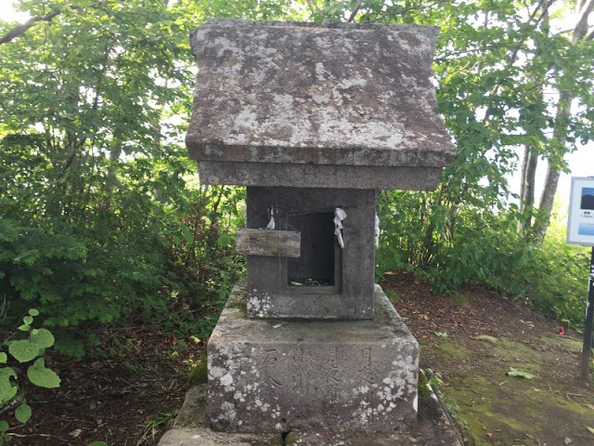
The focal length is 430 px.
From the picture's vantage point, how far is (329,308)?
265 cm

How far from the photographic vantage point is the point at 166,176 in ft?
13.9

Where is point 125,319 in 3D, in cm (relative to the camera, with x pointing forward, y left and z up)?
(413, 164, -92)

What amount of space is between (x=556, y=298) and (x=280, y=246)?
599cm

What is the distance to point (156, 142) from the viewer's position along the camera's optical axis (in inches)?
164

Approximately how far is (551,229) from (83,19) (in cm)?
1068

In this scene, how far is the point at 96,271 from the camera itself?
2732 millimetres

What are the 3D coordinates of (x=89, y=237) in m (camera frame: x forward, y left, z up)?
(3.70, 1.77, -0.12)

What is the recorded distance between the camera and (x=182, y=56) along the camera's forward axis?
14.6 feet

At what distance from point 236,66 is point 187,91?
355cm

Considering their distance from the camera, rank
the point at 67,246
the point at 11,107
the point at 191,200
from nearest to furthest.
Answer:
the point at 67,246
the point at 11,107
the point at 191,200

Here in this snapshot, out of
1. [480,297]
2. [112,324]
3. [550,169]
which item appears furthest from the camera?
[550,169]

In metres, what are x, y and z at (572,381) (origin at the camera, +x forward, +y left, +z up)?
(4.13, -2.63, -1.51)

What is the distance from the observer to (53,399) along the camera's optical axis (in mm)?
3189

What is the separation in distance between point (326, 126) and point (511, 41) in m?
3.94

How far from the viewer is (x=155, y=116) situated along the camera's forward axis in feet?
14.0

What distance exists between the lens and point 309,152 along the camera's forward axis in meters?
2.00

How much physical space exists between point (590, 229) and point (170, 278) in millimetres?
4498

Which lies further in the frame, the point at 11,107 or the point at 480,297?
the point at 480,297

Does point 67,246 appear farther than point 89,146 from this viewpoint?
No

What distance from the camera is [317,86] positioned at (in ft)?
7.59

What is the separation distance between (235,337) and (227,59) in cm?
156

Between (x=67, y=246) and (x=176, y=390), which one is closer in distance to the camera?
(x=67, y=246)
